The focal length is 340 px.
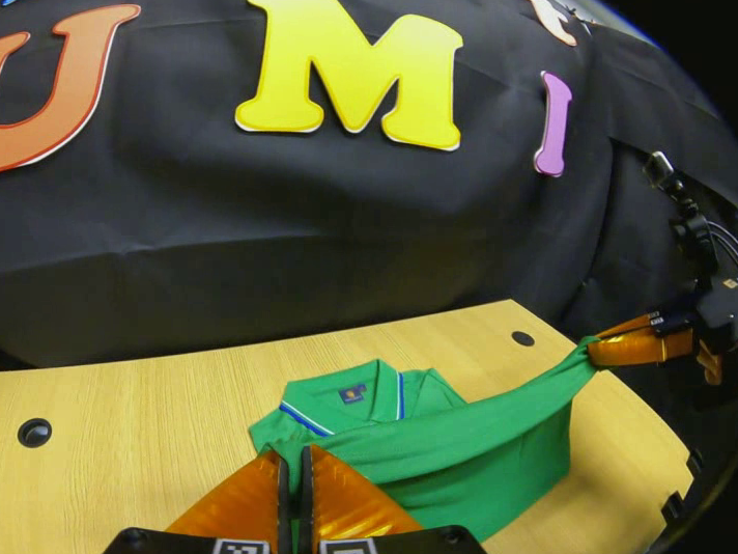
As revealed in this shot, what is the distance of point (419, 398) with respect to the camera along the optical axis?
40.3cm

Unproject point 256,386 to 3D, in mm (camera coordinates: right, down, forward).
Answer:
(-143, 161, 390)

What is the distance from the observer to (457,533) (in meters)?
0.061

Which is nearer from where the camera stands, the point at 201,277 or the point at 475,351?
the point at 201,277

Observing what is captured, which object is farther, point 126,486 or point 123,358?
point 123,358

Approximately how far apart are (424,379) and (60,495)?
48.5 cm

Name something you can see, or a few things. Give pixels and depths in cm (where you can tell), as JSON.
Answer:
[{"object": "green polo shirt", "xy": [470, 461]}, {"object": "blue-and-white trimmed collar", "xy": [356, 398], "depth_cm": 39.8}, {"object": "wooden table", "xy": [107, 455], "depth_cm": 22.0}]

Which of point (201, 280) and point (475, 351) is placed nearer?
point (201, 280)

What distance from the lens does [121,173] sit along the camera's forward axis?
0.953 feet

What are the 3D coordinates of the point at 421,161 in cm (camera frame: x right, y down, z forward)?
(8.6, -19.9, 47.6)

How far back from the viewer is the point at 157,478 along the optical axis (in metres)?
0.219

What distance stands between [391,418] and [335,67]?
0.505 metres

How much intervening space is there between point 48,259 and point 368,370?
1.539 feet

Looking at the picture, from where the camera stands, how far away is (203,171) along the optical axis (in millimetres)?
344

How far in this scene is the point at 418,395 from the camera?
40.9 cm

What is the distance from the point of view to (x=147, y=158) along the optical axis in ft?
0.989

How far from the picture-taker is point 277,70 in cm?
32.7

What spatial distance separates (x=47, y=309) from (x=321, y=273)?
40.4 centimetres
